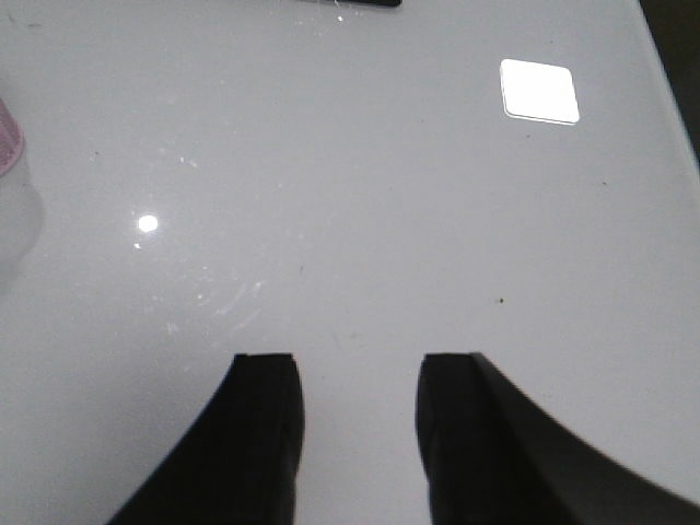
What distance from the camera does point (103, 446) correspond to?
0.316 meters

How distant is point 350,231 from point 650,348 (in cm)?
23.7

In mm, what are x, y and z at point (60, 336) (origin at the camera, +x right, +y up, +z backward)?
(-181, -55, -344)

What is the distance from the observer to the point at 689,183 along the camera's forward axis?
0.487 meters

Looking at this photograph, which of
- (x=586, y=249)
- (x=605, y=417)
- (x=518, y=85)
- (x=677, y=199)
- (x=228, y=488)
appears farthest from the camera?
(x=518, y=85)

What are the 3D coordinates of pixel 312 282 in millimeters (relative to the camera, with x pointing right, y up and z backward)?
(-25, -24, -386)

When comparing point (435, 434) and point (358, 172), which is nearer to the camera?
point (435, 434)

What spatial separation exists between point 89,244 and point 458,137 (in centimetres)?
31.0

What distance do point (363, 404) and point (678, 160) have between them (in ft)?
1.240

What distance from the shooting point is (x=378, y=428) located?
0.343 m

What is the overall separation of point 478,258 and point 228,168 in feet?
0.682

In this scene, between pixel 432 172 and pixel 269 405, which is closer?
pixel 269 405

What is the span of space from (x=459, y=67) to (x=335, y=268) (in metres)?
0.256

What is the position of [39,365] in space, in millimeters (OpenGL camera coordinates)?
(-188, -71, -333)

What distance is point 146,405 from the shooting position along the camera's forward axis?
330 mm

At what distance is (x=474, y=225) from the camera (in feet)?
1.415

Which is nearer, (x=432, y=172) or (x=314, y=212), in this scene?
(x=314, y=212)

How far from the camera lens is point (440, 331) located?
0.382 metres

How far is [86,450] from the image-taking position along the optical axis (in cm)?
31.4

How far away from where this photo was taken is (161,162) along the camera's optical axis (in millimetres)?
419

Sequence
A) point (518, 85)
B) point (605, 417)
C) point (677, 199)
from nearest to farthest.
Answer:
point (605, 417)
point (677, 199)
point (518, 85)

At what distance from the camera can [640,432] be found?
0.367 meters

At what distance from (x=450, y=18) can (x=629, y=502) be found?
564 millimetres
